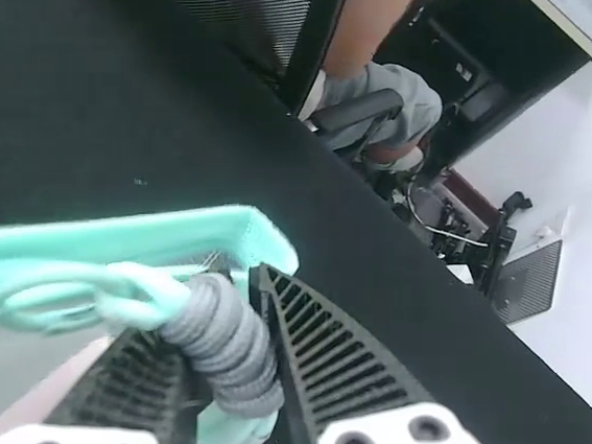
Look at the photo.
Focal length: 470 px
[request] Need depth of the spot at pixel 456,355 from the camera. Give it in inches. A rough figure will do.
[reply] 16 inches from the camera.
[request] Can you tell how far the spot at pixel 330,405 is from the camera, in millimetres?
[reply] Estimated at 88 millimetres.
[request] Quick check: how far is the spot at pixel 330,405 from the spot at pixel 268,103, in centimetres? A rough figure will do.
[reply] The distance is about 39 centimetres.
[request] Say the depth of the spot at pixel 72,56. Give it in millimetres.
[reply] Roughly 373 millimetres.
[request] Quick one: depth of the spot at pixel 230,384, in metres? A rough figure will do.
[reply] Estimated at 0.11 metres.
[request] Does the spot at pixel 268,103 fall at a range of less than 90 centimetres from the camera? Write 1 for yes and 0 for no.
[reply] 1
